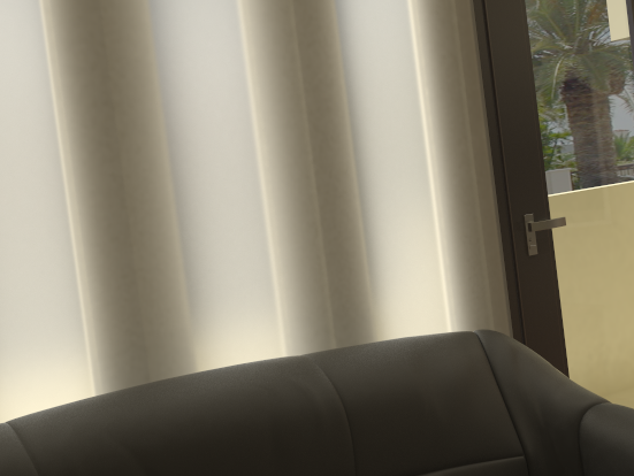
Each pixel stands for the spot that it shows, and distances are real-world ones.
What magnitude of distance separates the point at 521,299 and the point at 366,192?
2.27 feet

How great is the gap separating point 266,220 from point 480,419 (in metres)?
0.75

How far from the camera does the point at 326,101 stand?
282 centimetres

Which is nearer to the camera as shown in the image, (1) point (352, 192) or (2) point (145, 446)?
(2) point (145, 446)

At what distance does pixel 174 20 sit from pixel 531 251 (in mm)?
1367

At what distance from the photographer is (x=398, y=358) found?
2.55 metres

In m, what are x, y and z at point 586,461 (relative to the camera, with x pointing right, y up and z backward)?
(0.67, -0.56, -2.58)

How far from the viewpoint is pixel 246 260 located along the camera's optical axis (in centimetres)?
269

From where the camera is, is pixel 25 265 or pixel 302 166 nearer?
pixel 25 265

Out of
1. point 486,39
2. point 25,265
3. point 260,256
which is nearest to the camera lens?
point 25,265

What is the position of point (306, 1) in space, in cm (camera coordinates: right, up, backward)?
(-3, 65, -279)

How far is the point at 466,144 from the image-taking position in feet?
10.1

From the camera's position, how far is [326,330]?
2.81 metres

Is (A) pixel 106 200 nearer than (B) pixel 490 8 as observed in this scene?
Yes

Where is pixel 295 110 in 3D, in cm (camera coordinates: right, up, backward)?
(-6, 35, -277)

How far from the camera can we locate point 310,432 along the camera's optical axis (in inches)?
90.9

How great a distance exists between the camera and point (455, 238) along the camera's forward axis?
3044 millimetres

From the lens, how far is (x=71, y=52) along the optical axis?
2456 mm

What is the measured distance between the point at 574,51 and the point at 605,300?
846mm

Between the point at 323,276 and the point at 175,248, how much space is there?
0.45 meters

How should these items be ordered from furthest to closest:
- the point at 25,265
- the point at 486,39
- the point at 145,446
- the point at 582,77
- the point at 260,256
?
the point at 582,77 → the point at 486,39 → the point at 260,256 → the point at 25,265 → the point at 145,446

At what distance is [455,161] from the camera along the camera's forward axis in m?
3.05

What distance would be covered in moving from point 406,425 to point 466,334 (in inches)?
17.6
